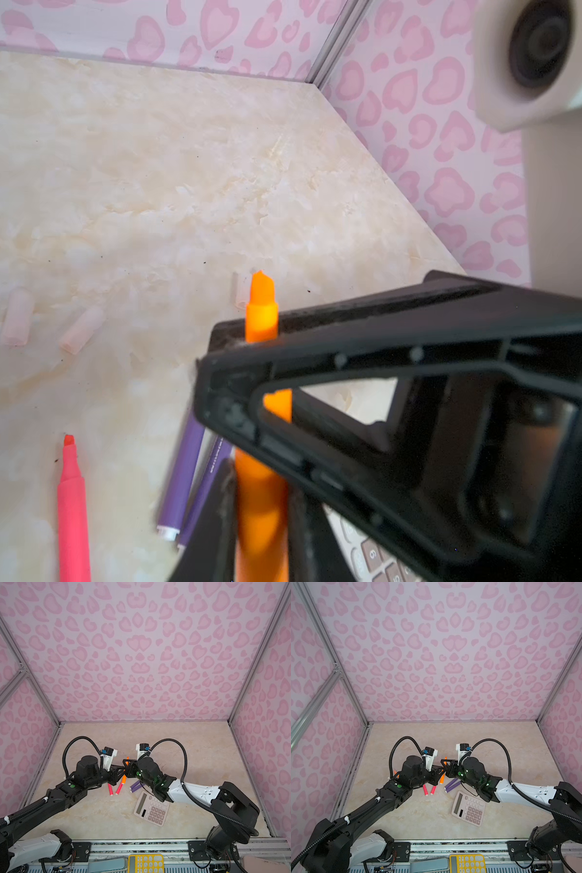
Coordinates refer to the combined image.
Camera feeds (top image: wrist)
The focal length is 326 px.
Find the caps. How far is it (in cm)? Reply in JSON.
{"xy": [17, 318], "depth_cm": 24.2}
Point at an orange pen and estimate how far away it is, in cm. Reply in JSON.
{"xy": [262, 318], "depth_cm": 8.7}
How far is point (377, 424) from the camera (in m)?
0.106
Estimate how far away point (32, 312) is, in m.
0.248
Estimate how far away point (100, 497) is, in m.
0.214
